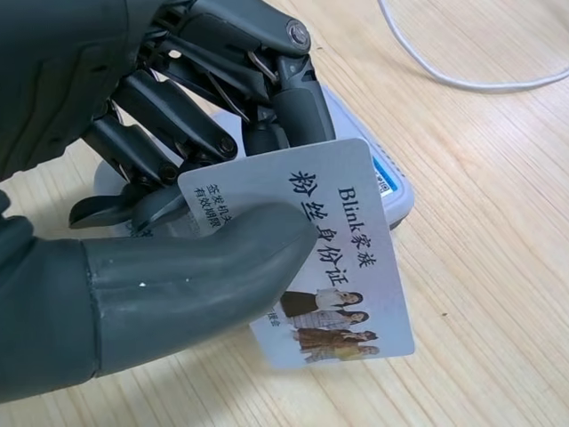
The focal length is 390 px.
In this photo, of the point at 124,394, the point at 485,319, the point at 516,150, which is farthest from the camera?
the point at 516,150

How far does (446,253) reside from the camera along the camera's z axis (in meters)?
0.205

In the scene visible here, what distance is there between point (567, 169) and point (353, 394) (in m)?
0.221

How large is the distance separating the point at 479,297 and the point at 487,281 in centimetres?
1.2

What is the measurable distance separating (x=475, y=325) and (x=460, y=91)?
0.174m

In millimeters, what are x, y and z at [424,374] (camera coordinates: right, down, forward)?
(61, 71, 169)

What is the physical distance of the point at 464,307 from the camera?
0.191m

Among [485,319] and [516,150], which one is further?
[516,150]

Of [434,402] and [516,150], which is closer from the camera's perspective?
[434,402]

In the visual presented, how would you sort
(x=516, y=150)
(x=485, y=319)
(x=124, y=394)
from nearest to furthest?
(x=124, y=394) < (x=485, y=319) < (x=516, y=150)

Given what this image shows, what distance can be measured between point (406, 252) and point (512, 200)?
0.293 ft

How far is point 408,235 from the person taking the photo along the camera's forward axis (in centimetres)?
20.5

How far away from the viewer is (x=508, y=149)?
0.259 meters

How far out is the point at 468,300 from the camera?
194 millimetres

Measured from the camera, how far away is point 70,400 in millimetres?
133

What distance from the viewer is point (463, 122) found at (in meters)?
0.262

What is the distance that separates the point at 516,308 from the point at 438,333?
51mm

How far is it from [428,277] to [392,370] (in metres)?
0.052

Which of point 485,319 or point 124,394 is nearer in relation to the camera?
point 124,394

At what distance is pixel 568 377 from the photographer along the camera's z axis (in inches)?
7.27

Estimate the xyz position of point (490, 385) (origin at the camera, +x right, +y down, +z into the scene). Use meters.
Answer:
(0.093, 0.078, 0.173)

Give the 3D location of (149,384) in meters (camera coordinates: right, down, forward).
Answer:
(-0.050, 0.064, 0.142)

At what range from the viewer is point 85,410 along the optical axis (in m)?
0.133
